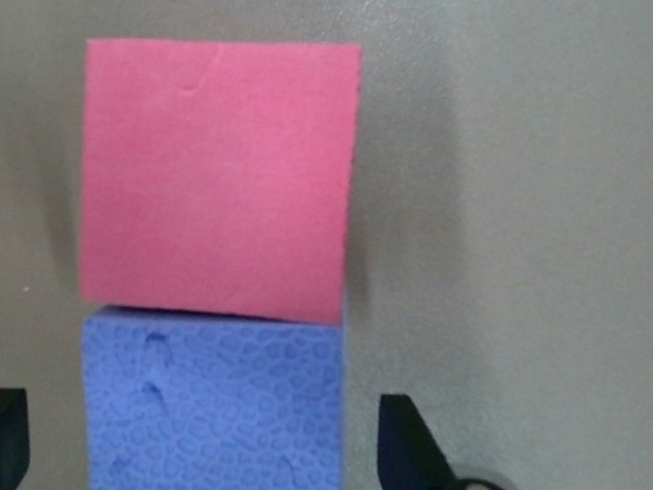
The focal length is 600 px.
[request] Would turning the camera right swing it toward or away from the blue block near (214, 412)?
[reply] Away from.
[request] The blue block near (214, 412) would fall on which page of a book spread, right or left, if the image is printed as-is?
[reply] Left.
